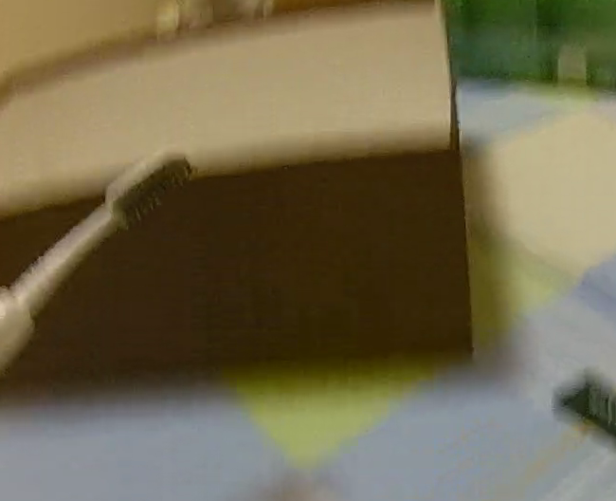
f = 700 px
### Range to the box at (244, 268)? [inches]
12.2 in

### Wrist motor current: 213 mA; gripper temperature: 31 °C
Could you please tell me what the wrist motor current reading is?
It is 213 mA.

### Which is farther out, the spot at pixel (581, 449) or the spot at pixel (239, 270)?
The spot at pixel (239, 270)

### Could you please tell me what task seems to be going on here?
It looks like a toothbrush is being moved near a dark, box-like object, perhaps to be put in it or taken out of it.

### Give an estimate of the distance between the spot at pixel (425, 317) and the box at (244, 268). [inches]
3.3 in

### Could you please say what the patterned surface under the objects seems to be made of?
It seems to be made of fabric, though the blur makes it hard to be certain.

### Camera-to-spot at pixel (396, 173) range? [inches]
10.9 in

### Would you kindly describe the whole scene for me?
The photo is blurry and shows a toothbrush with dark bristles coming in from the left, in front of a dark brown, box-like object with a pale cream area above its dark side. Beneath is a surface patterned in pale blue, yellow-green and cream. Something green is at the top right, and a small dark object is at the right edge.

